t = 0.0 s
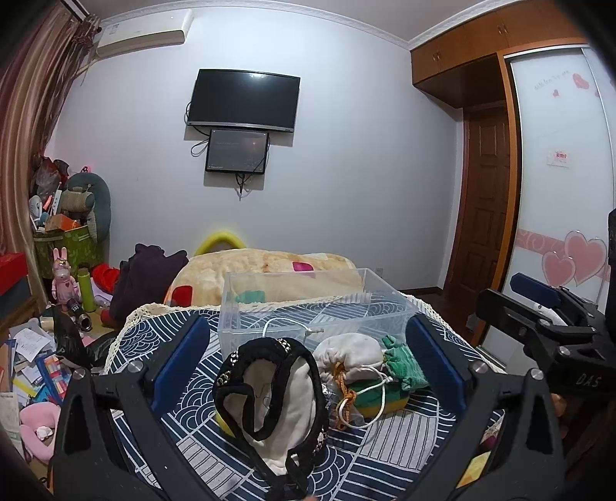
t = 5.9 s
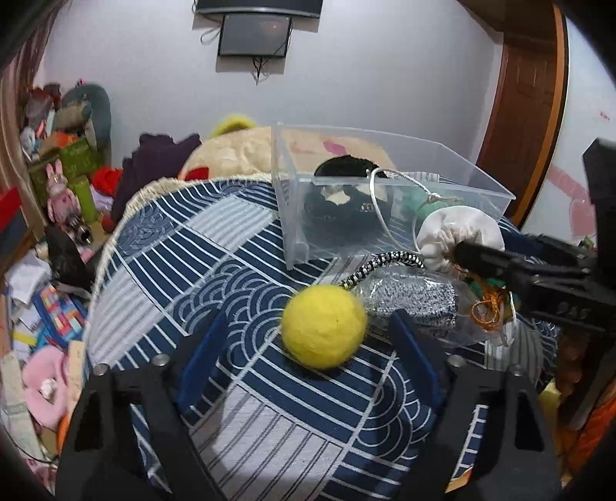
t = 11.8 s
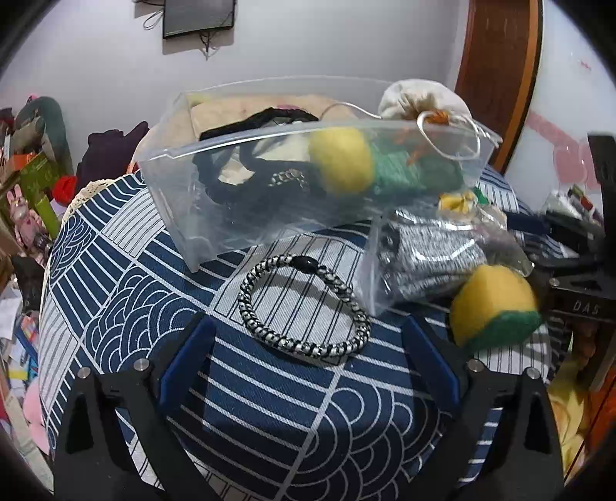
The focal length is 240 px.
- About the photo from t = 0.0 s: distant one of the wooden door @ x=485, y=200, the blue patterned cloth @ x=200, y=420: the wooden door
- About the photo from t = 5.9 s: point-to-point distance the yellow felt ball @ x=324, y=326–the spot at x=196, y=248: 14 cm
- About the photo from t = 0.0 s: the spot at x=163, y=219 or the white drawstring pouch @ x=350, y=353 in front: the white drawstring pouch @ x=350, y=353
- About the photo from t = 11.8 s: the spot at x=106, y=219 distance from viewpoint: 16 cm
